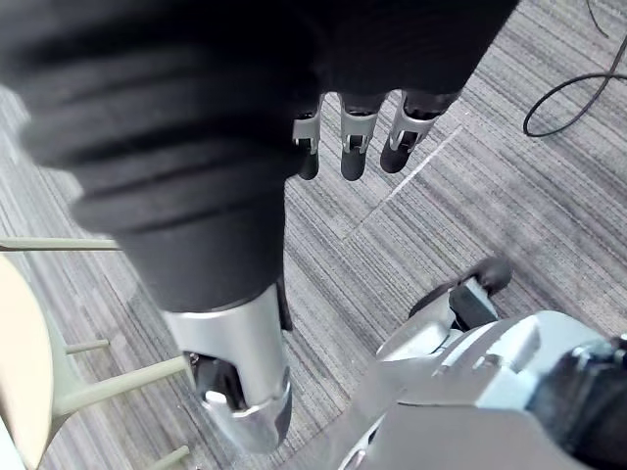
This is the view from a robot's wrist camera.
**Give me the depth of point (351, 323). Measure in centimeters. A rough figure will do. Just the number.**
62

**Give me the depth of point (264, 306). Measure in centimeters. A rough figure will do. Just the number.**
6

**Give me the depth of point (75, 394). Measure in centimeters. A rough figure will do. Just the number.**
36

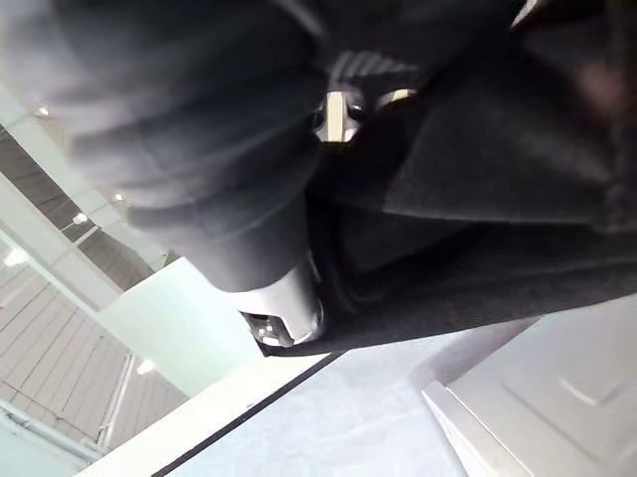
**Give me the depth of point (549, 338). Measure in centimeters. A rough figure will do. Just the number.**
38

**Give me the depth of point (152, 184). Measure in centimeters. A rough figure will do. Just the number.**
4

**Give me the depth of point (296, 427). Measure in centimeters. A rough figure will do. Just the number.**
43

